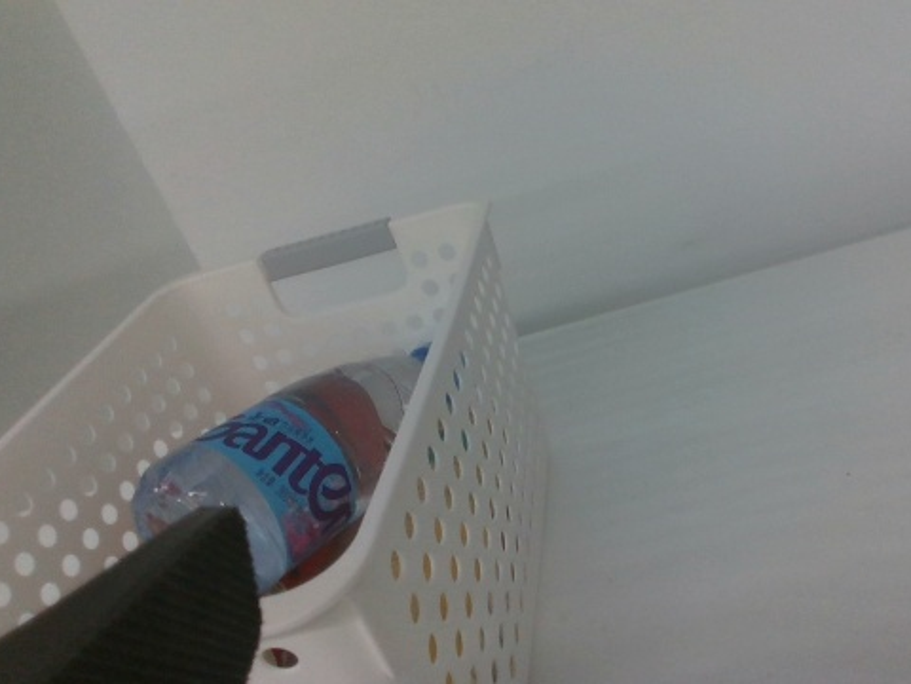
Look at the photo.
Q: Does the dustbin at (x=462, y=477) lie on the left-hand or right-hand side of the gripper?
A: Left
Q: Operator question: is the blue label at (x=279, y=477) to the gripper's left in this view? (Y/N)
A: Y
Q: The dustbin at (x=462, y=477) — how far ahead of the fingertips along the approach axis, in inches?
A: 6.3 in
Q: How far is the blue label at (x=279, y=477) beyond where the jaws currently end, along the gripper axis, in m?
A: 0.191 m
